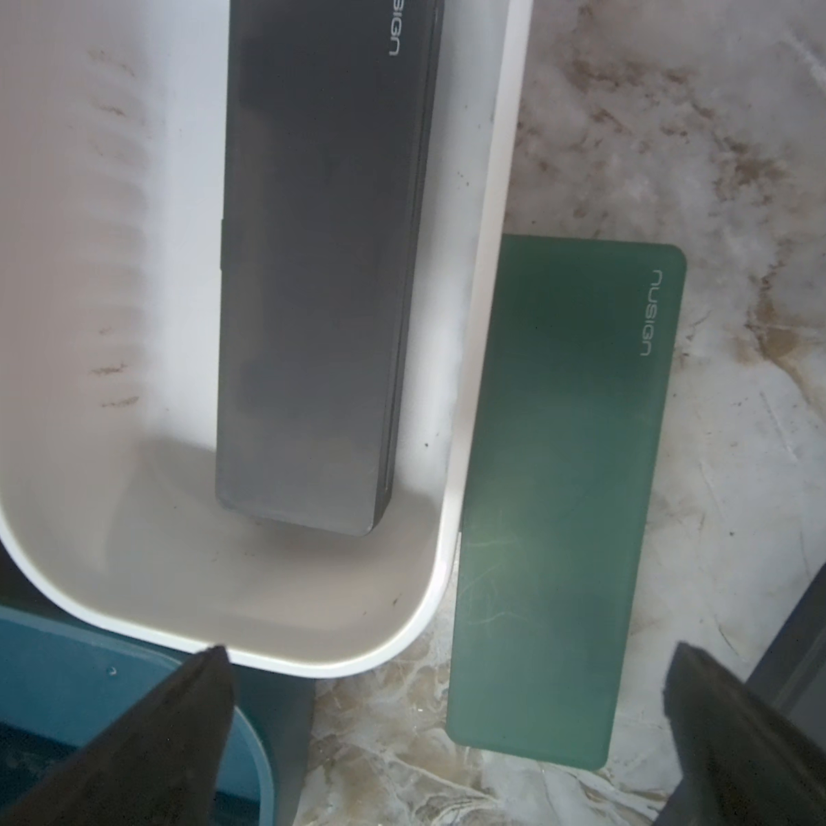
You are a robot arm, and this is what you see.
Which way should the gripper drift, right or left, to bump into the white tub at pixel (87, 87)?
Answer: Left.
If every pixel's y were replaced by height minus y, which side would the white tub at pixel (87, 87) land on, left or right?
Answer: Left.
